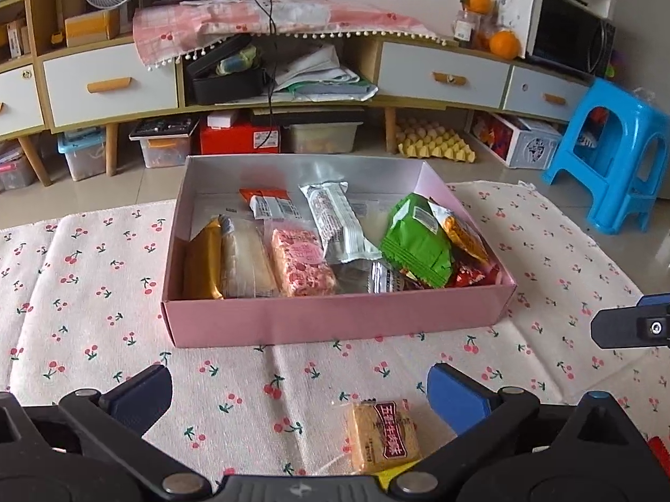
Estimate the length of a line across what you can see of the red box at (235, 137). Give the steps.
Real span: about 22.3 cm
Opposite edges: (199, 138), (279, 137)
Span in the image = sqrt((279 - 199)^2 + (138 - 137)^2) = 80 px
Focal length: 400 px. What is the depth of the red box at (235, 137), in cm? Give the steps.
Distance from the camera = focal length * real span / span in the image = 400 * 22.3 / 80 = 111.5 cm
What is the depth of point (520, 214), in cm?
41.2
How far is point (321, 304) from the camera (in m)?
0.244
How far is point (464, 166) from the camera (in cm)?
121.3
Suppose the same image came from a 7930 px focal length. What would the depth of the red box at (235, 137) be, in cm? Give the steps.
Distance from the camera = focal length * real span / span in the image = 7930 * 22.3 / 80 = 2210.5 cm
